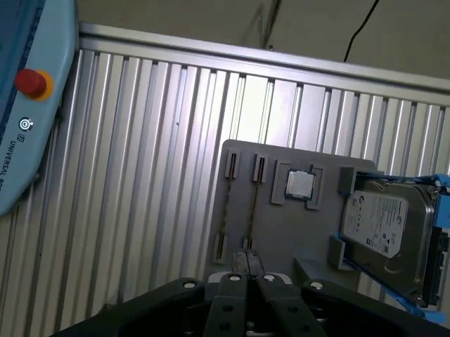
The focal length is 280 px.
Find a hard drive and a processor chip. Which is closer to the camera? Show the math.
Hard drive: pixel (386, 225), depth: about 27.5 cm
Processor chip: pixel (301, 184), depth: about 35.7 cm
Comparison: 27.5 < 35.7
Closer to the camera: hard drive
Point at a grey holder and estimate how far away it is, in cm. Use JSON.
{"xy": [281, 239], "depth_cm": 37.0}
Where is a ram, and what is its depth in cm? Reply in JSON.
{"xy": [253, 206], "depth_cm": 36.7}
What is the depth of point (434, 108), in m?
0.374
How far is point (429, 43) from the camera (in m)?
1.111
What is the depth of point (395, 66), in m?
1.126
